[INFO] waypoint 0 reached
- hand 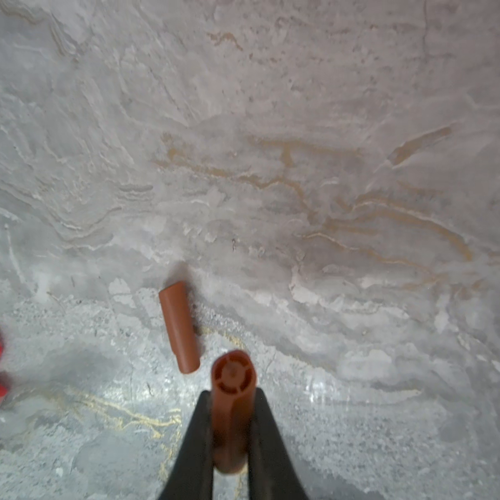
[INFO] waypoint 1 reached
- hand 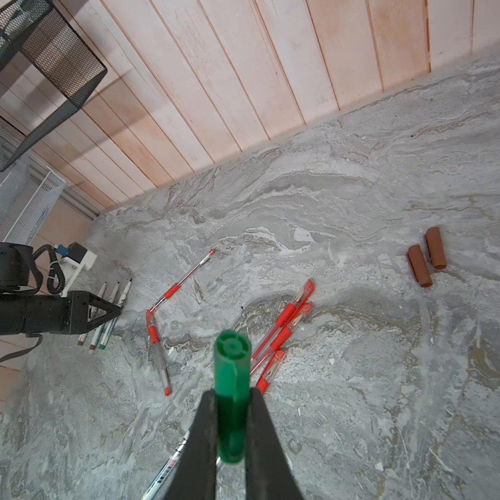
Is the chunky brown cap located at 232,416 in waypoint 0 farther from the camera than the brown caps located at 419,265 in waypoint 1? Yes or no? no
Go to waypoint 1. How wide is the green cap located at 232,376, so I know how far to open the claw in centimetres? approx. 1.0cm
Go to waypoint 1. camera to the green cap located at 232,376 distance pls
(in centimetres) approx. 8.1cm
